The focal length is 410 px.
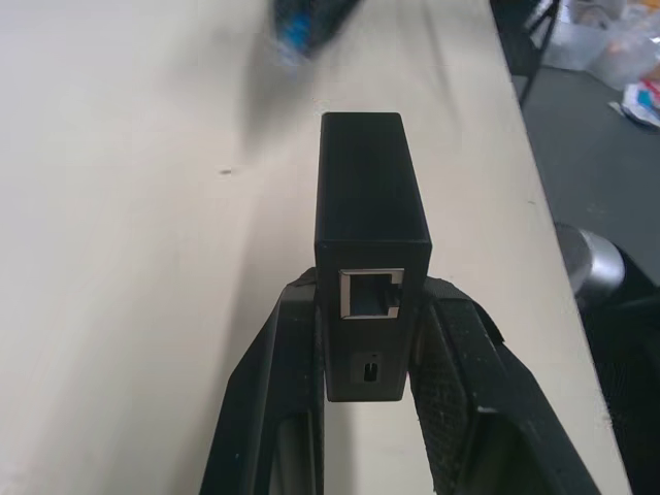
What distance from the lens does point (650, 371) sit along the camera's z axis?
27.9 cm

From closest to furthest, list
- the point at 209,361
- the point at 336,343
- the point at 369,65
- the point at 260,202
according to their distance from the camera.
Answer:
the point at 336,343, the point at 209,361, the point at 260,202, the point at 369,65

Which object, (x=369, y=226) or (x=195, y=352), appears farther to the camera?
(x=195, y=352)

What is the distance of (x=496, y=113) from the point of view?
9.81 inches

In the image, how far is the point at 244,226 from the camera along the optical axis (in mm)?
168

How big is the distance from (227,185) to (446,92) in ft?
0.515

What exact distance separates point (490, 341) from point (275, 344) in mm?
35

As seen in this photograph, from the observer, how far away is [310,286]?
0.085 m

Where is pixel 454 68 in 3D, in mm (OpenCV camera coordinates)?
(84, -122, 274)

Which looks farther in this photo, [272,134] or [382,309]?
[272,134]

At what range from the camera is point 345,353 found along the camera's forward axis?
0.087 meters

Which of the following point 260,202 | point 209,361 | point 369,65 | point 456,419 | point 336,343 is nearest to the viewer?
point 456,419

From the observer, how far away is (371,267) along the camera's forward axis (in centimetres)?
7.4

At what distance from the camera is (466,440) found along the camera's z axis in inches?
2.42

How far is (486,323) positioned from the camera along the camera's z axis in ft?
0.230

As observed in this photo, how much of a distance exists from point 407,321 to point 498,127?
200 millimetres

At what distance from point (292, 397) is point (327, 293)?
2.3 cm

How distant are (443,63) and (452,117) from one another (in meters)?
0.060

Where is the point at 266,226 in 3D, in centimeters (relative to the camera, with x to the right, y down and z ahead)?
(-2.6, -0.9, 16.9)

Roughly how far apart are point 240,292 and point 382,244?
0.094 m

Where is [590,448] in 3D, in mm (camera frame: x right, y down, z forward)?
(91, 69, 140)

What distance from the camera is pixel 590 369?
15.7 centimetres

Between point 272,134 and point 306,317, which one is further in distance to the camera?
point 272,134
